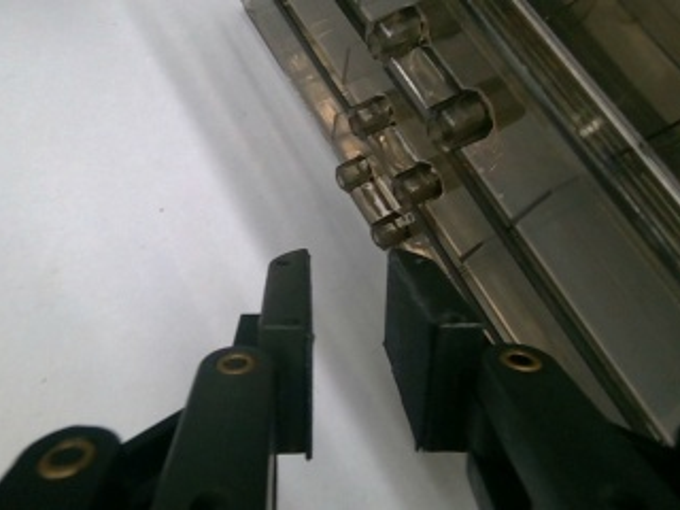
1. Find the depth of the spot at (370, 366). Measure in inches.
6.7
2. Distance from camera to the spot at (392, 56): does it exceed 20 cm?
no
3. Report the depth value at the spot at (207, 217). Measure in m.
0.180
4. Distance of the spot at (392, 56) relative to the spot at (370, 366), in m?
0.108
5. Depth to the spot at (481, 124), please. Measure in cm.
9.8
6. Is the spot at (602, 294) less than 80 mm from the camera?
no
